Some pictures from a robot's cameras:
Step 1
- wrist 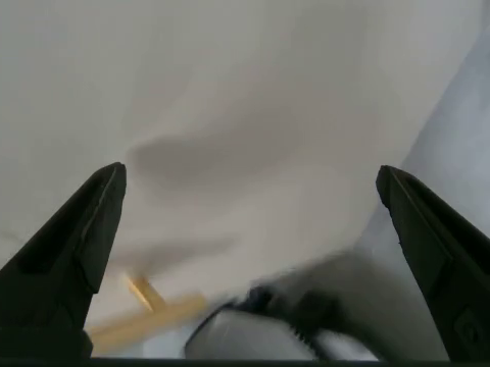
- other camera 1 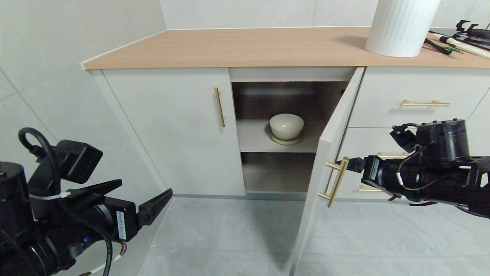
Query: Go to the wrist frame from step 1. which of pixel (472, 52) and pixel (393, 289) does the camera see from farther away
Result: pixel (393, 289)
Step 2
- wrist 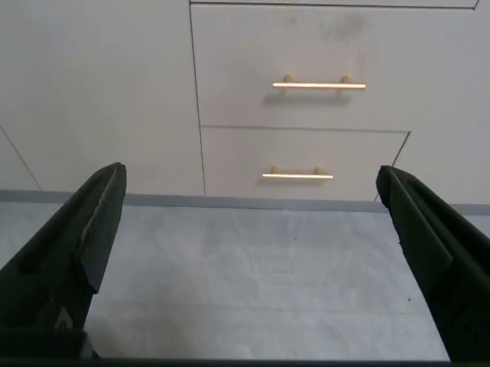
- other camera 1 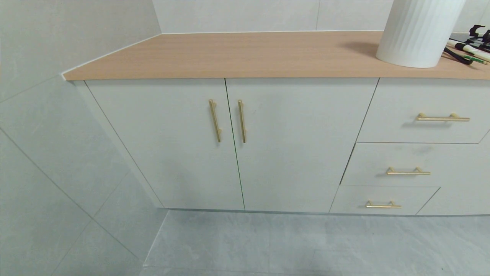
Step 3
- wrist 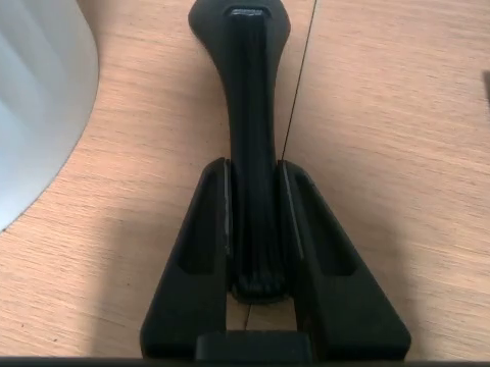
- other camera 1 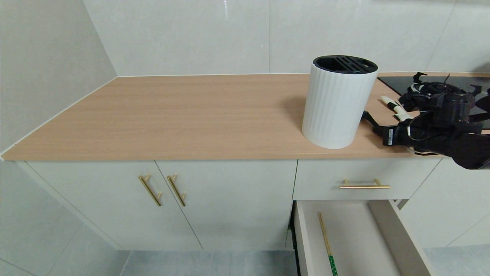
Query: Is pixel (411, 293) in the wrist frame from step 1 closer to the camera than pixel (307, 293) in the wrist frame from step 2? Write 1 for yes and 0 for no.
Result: 1
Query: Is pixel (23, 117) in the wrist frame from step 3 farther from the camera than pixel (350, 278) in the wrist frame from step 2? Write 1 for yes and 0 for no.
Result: 0
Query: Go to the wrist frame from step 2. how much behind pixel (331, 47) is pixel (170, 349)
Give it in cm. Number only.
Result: 13.6
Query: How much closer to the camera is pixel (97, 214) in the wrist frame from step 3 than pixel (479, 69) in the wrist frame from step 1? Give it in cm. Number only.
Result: 47.2
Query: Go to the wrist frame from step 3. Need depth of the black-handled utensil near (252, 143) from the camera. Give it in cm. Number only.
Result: 13.3
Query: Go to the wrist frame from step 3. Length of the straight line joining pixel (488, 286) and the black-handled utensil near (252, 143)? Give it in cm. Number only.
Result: 10.7
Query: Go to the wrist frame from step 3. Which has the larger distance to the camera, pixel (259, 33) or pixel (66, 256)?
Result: pixel (259, 33)
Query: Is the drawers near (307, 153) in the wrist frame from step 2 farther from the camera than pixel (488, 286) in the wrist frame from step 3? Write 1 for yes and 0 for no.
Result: 1
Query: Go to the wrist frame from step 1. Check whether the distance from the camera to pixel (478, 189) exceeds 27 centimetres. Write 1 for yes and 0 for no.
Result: 1
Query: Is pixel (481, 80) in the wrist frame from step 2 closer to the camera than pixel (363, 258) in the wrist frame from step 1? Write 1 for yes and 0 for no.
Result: 1
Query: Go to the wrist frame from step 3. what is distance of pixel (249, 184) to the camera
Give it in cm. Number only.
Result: 12.8
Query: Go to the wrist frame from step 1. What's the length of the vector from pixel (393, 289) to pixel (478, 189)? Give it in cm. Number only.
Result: 23.3
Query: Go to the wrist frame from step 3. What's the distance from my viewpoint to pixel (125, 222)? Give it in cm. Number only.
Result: 13.1
